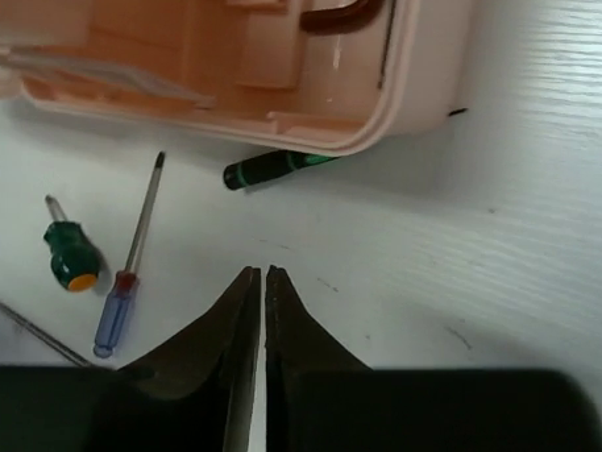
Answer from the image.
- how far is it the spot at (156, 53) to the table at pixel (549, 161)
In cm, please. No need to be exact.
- 24 cm
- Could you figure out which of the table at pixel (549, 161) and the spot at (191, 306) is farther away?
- the spot at (191, 306)
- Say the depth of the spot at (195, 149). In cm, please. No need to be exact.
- 35 cm
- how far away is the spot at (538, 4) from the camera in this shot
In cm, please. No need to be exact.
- 23 cm
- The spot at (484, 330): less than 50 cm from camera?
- yep
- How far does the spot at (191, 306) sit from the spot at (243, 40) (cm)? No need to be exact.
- 18 cm
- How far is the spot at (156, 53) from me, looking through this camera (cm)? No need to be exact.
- 32 cm
